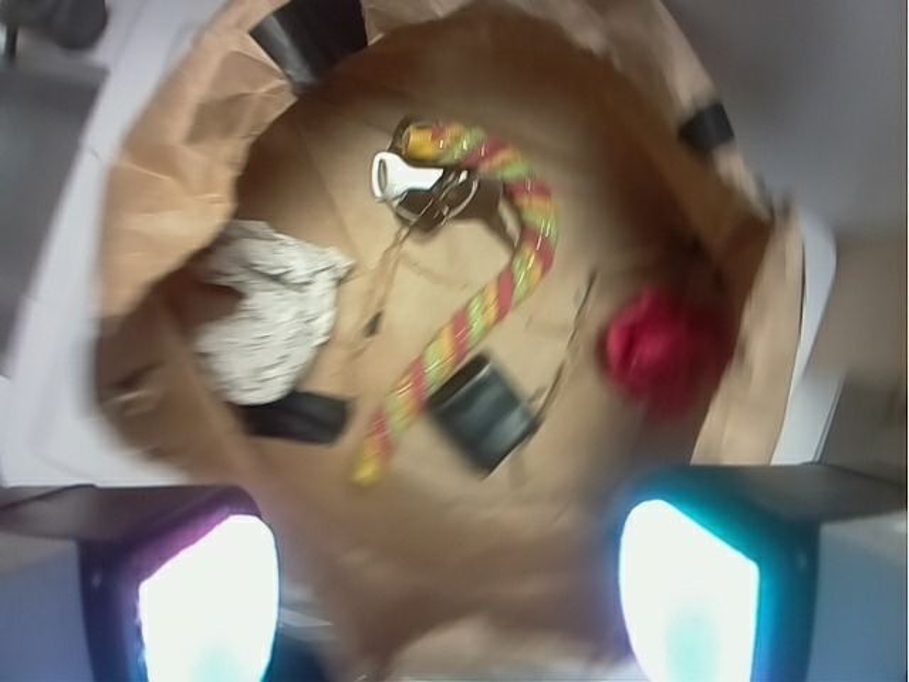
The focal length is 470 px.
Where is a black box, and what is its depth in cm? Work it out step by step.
Pixel: (483, 411)
Edge pixels: (451, 378), (514, 448)
Apparent span = √((514 - 451)² + (448 - 378)²) = 94 px
True span ≈ 4.6 cm
Depth = focal length × true span / apparent span = 470 × 4.6 / 94 = 23.0 cm
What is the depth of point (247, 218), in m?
0.224
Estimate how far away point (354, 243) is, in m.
0.237
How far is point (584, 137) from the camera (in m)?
0.233
